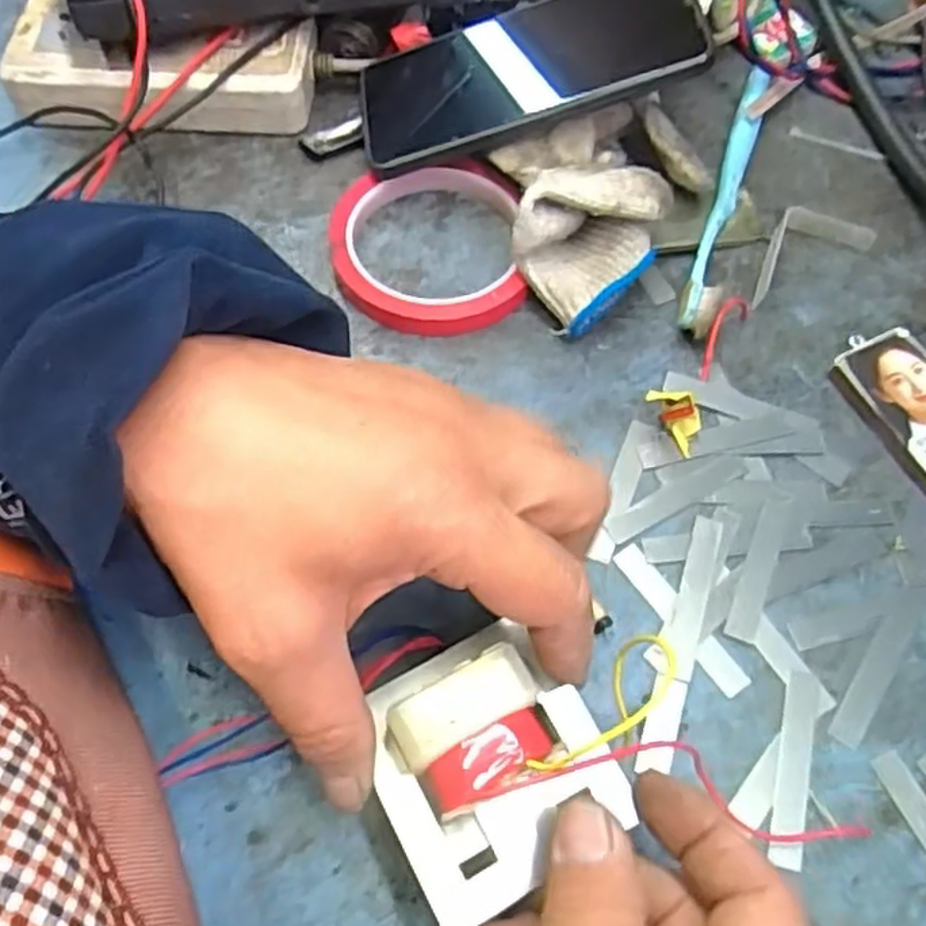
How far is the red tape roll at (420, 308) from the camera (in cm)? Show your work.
Edges: (332, 270), (520, 270)
Real size across the line of sight ≈ 8.7 cm
Apparent size = 520 − 332 = 188 px
Focal length ≈ 840 px
Distance = focal length × real size / apparent size = 840 × 8.7 / 188 = 38.9 cm
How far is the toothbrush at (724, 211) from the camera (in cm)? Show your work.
Edges: (763, 70), (684, 329)
Real size across the line of sight ≈ 12.9 cm
Apparent size = √((763 − 684)² + (329 − 70)²) = 271 px
Distance = focal length × real size / apparent size = 840 × 12.9 / 271 = 40.0 cm
